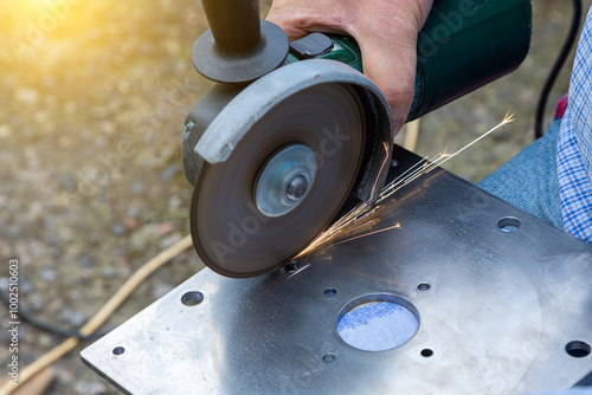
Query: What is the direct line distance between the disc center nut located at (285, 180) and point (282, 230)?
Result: 4.2 centimeters.
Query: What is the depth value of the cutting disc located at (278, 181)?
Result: 60.4 centimeters.
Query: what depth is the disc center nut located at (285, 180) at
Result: 60.2 centimeters.
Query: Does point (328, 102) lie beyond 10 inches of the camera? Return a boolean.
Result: True
